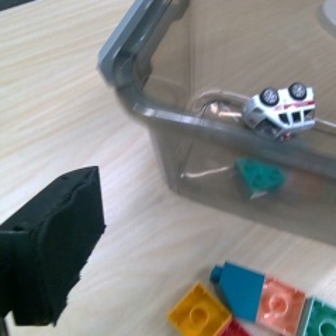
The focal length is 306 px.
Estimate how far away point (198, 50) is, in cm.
35.3
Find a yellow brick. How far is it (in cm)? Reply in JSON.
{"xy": [200, 318], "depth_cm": 20.3}
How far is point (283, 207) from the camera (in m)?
0.27
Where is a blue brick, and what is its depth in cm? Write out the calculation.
Pixel: (242, 285)
Edges: (217, 285), (259, 298)
Size in the image = √((259 − 217)² + (298 − 285)²) = 44 px
Physical size ≈ 2.8 cm
Depth = focal length × physical size ÷ size in the image = 306 × 2.8 ÷ 44 = 19.5 cm
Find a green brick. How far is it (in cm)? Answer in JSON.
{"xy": [326, 322], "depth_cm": 19.6}
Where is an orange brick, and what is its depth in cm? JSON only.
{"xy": [281, 308], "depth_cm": 20.9}
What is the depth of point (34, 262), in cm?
6.4
